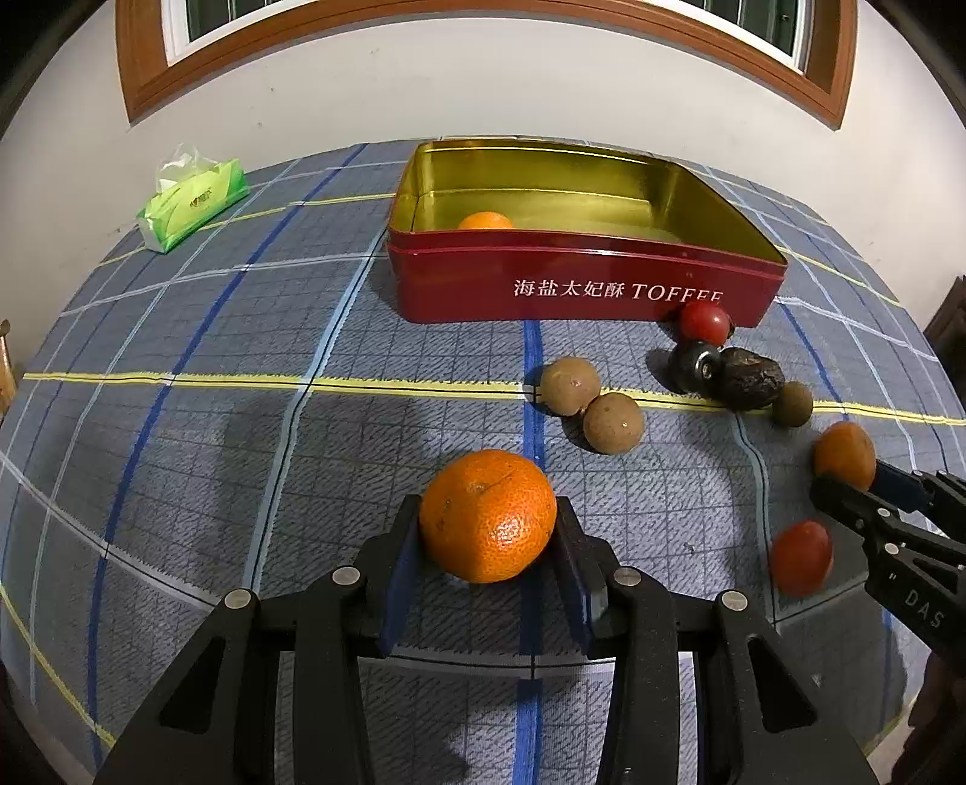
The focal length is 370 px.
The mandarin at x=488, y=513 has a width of 0.037 m.
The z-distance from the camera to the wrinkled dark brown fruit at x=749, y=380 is 0.140 m.
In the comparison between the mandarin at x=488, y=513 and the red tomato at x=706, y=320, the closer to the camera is the mandarin.
